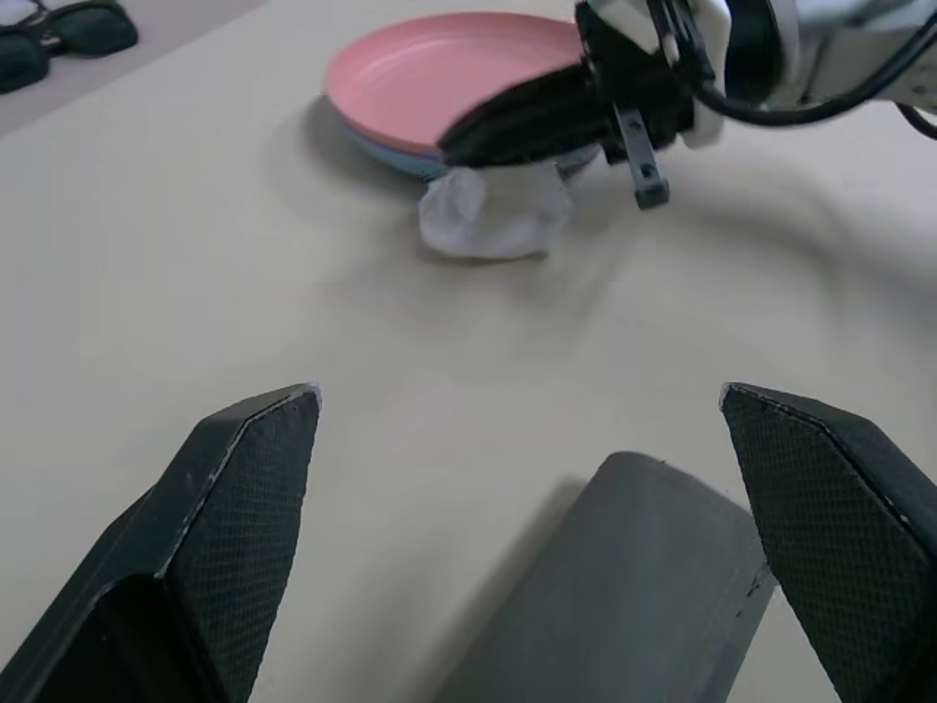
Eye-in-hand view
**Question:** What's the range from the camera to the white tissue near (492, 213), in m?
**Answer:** 0.282

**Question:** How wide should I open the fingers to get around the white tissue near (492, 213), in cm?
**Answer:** 4.3

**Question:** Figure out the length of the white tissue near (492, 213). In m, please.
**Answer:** 0.077

